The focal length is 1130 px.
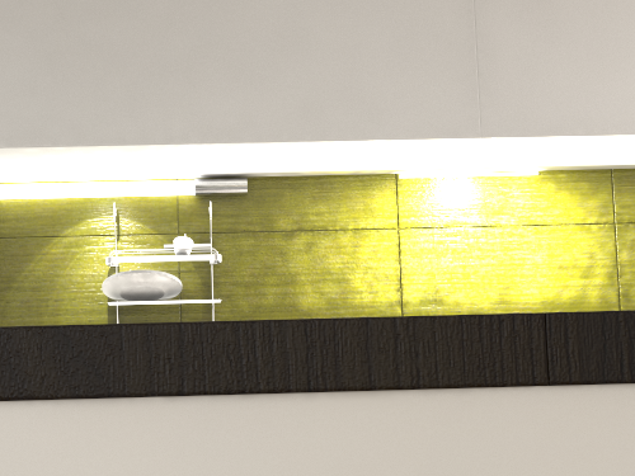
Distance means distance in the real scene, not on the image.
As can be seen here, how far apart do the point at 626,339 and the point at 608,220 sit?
1991 millimetres

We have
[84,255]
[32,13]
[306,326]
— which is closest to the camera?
[306,326]

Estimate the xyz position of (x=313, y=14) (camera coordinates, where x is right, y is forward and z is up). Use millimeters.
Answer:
(-12, 2418, 470)

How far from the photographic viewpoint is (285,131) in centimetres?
237

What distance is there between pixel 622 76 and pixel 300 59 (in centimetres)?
68

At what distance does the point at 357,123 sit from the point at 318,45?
187 millimetres

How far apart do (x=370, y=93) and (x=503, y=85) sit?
0.28 meters

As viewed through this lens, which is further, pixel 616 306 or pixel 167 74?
pixel 616 306

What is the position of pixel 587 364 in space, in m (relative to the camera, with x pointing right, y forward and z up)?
(0.20, 0.83, -0.09)

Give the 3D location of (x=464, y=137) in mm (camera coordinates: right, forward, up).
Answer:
(304, 2413, 208)

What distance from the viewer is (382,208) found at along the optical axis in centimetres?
271

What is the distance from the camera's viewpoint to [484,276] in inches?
107

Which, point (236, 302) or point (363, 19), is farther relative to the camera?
point (236, 302)

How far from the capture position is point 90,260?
2612 mm

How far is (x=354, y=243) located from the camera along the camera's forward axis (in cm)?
269

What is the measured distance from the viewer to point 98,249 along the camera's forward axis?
2.62m

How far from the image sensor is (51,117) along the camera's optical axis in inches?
91.2

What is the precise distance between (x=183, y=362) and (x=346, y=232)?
190cm

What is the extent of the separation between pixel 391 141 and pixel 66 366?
168 cm

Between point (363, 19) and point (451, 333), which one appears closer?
point (451, 333)

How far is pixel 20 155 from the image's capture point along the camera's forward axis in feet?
7.76

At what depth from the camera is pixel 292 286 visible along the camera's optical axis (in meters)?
2.66

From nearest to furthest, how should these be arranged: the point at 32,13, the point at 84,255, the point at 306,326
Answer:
the point at 306,326 < the point at 32,13 < the point at 84,255
